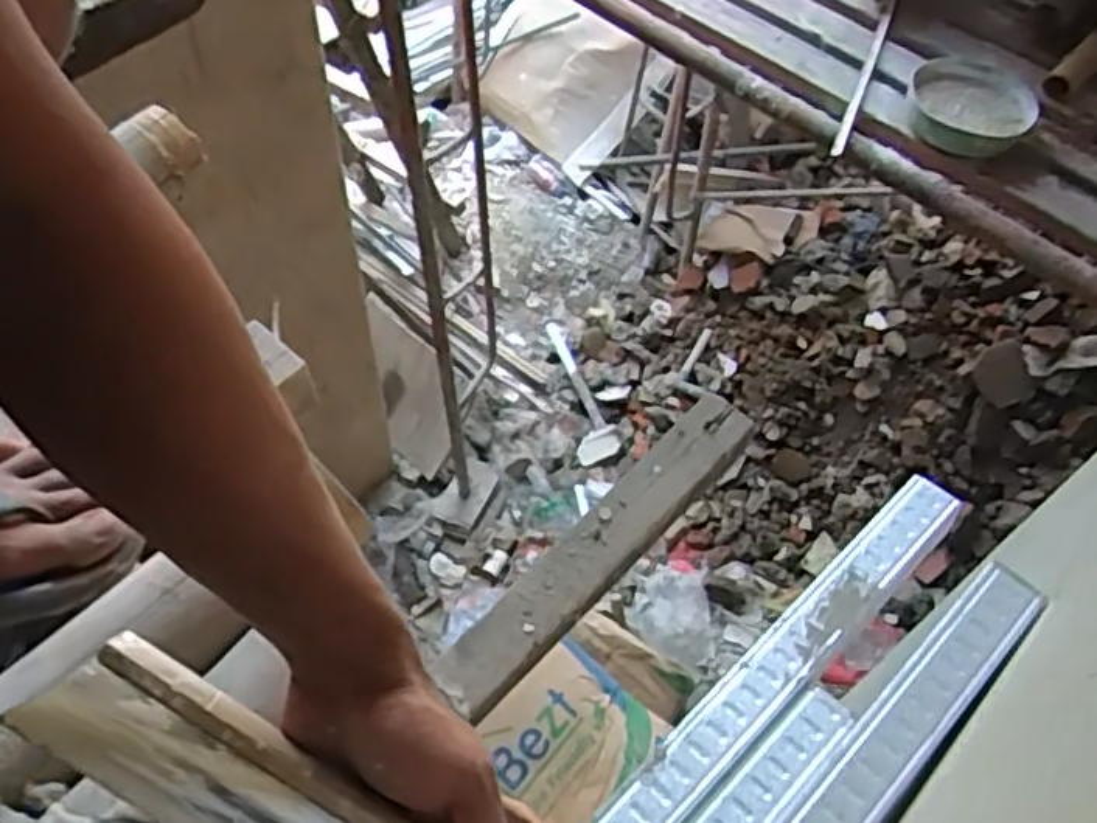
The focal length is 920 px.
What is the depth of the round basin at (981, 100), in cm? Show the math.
Endpoints: (909, 107), (1039, 107)
Physical size ≈ 18.9 cm
Apparent size = 1039 - 909 = 130 px
Distance = focal length * physical size / apparent size = 920 * 18.9 / 130 = 133.8 cm
